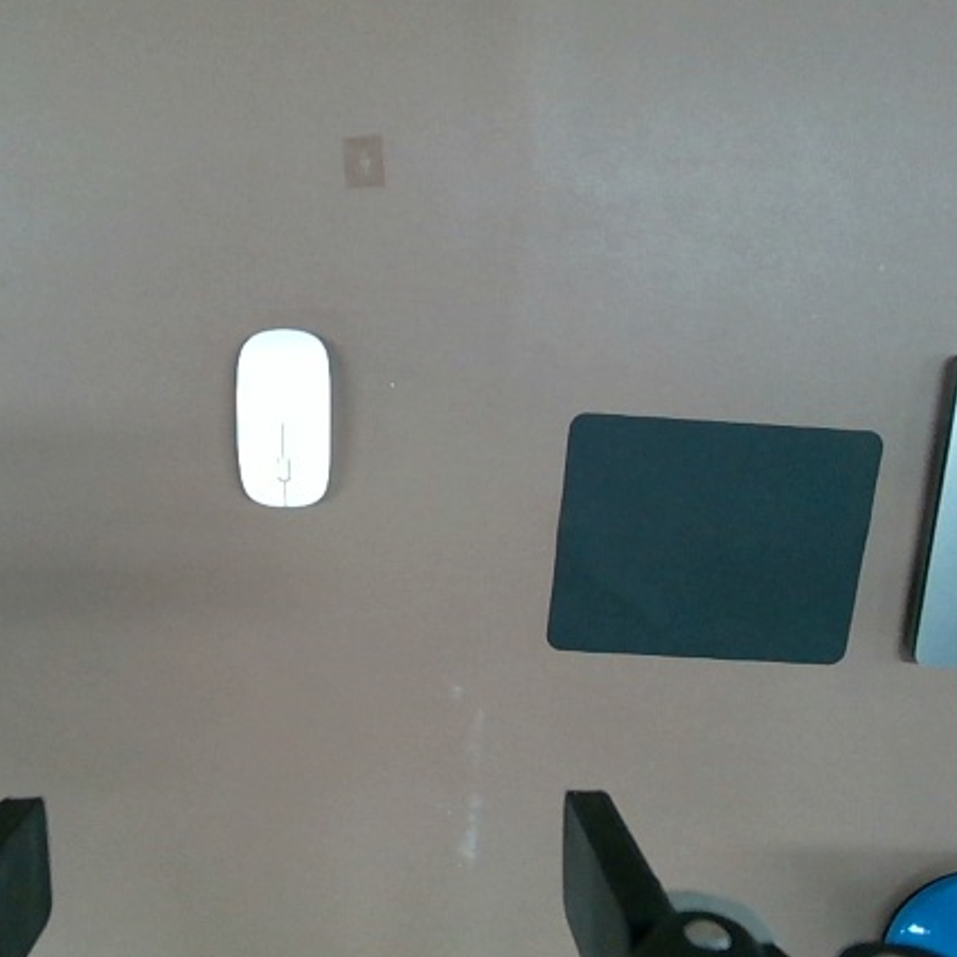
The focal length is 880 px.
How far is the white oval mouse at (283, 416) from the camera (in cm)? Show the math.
True size ≈ 11.2 cm
Opposite edges: (283, 329), (283, 505)
Apparent size = 505 - 329 = 176 px
Depth = focal length × true size / apparent size = 880 × 11.2 / 176 = 56.0 cm
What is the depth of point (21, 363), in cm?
55.4
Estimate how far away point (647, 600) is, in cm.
59.3
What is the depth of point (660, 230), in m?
0.538
